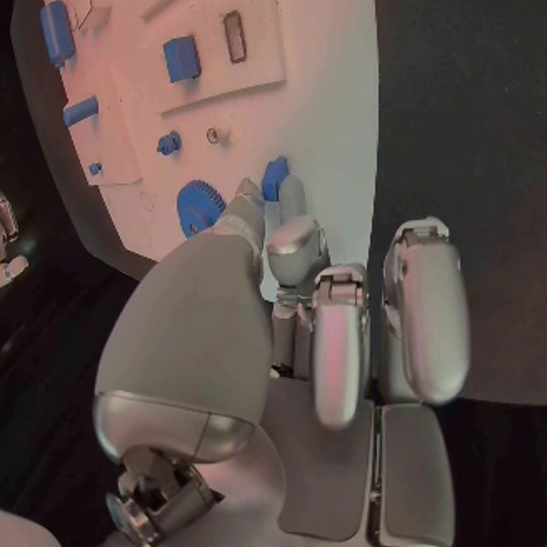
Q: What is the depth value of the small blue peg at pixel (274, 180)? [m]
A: 0.132m
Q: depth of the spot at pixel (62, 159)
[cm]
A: 31.1cm
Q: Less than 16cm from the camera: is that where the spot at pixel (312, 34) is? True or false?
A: true
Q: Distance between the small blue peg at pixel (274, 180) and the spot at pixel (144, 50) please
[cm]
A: 13.9cm
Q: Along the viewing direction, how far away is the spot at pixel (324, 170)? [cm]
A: 13.8cm
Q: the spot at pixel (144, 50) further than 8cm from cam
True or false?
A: true
